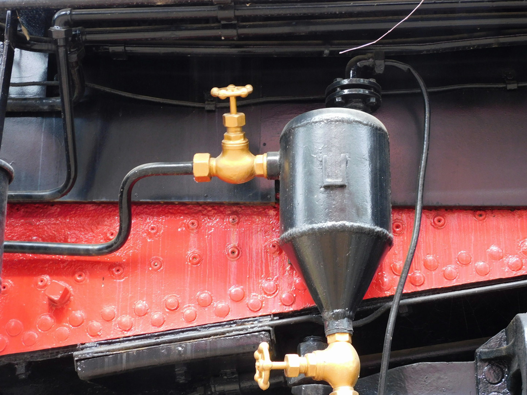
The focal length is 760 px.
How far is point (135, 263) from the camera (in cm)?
137.9
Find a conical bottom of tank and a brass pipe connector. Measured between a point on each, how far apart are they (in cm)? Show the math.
Conical bottom of tank: at (337, 265), depth ≈ 118.5 cm
Brass pipe connector: at (231, 147), depth ≈ 127.9 cm
Difference in the image plane ≈ 25.6 cm
Depth difference = 127.9 - 118.5 = 9.4 cm
Distance = √(difference in the image plane² + depth difference²) = √(25.6² + 9.4²) = 27.3 cm
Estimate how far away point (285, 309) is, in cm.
133.1
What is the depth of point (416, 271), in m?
1.35
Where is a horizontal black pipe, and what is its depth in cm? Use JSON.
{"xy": [122, 217], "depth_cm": 133.5}
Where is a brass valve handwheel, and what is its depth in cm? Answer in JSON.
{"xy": [263, 365], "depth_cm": 111.5}
